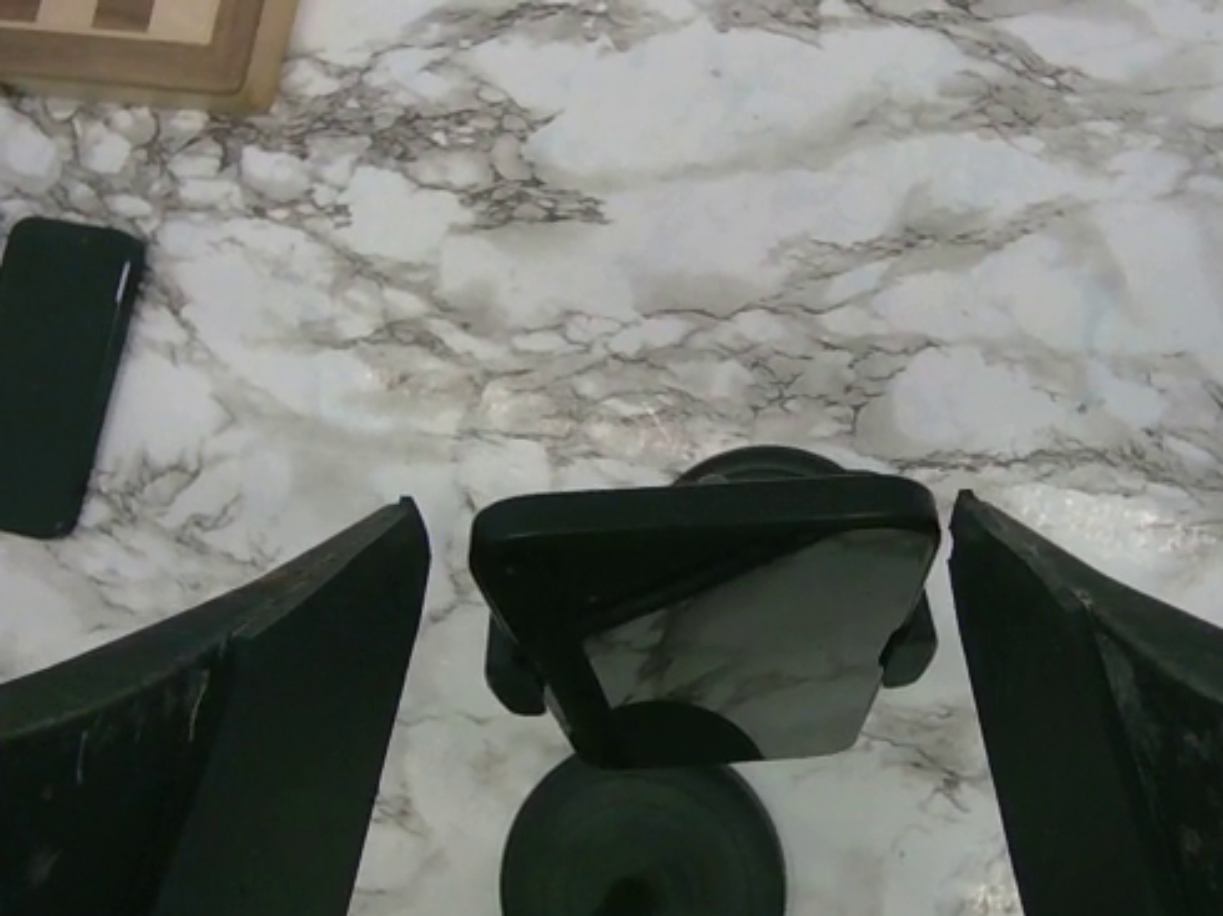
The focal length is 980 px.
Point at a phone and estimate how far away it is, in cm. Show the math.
Pixel: (46, 370)
Edge pixels: (2, 531), (81, 226)
Size in pixels = √((81 - 2)² + (531 - 226)²) = 315 px
Physical size ≈ 14.5 cm
Distance = focal length · physical size / size in pixels = 980 · 14.5 / 315 = 45.1 cm
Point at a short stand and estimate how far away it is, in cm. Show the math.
Pixel: (645, 877)
Edge pixels: (502, 873), (784, 873)
Size in pixels = 784 - 502 = 282 px
Physical size ≈ 11.1 cm
Distance = focal length · physical size / size in pixels = 980 · 11.1 / 282 = 38.6 cm
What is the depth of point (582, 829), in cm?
37.8
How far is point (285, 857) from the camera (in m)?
0.103
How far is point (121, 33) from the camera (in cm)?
45.3
